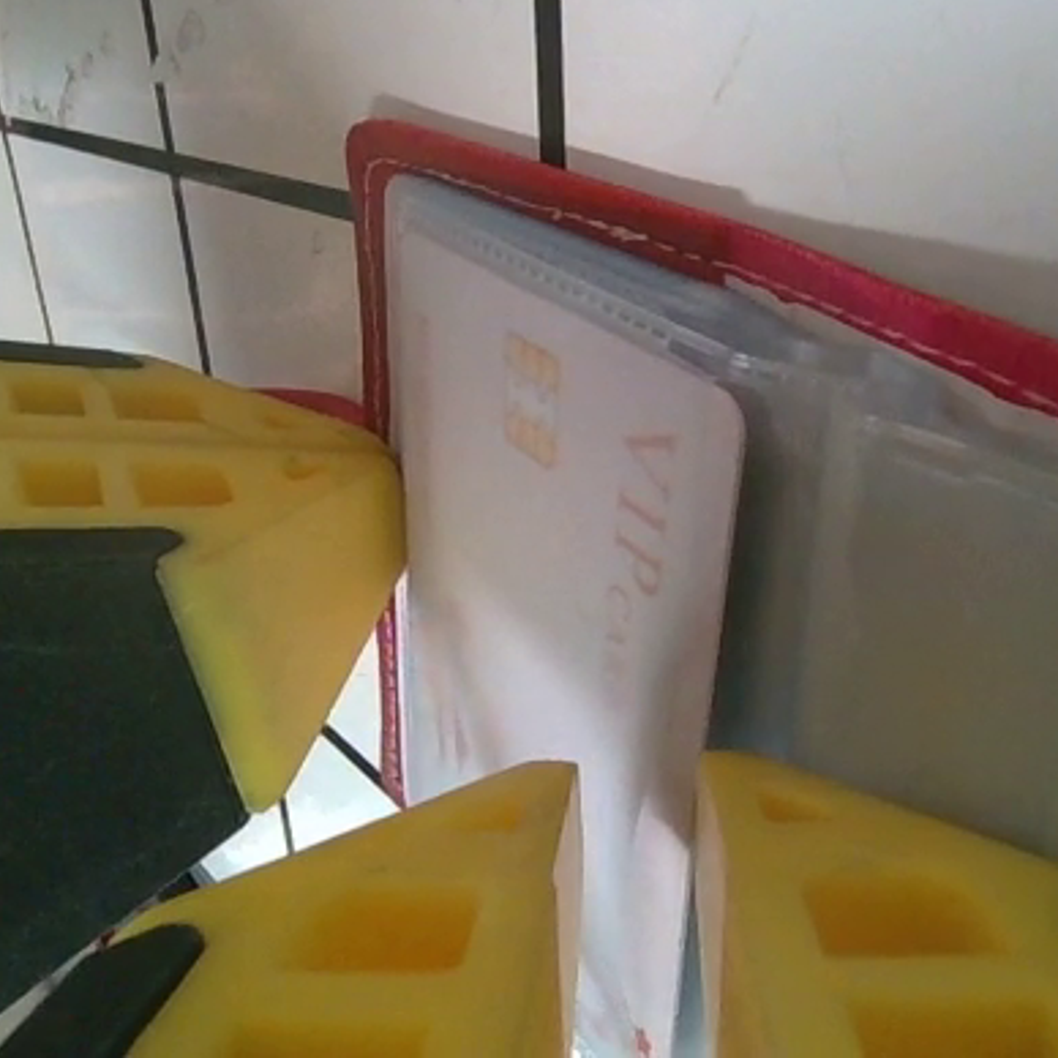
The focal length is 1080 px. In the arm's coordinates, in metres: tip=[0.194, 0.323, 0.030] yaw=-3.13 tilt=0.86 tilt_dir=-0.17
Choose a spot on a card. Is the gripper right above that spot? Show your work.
Card: at (560, 568)
Spot straight below the gripper: (675, 789)
Gap right in the image ≈ -0.019 m
Gap up in the image ≈ 0.014 m
Image right, in the arm's axes = (cos(yaw), sin(yaw)) = (cos(-3.13), sin(-3.13)) = (-1.000, -0.012)
Image up, in the arm's axes = (-sin(yaw), cos(yaw)) = (0.012, -1.000)
Move = gap right × image right + gap up × image up = -0.019 × (-1.000, -0.012) + 0.014 × (0.012, -1.000) = (0.019, -0.014) m
New position = tip + move = (0.194, 0.323) + (0.019, -0.014) = (0.213, 0.309) m
Distance to move = √(0.019² + (-0.014)²) = 0.024 m
Lined up (within 0.02 m)? 0.024 ≥ 0.02, so no
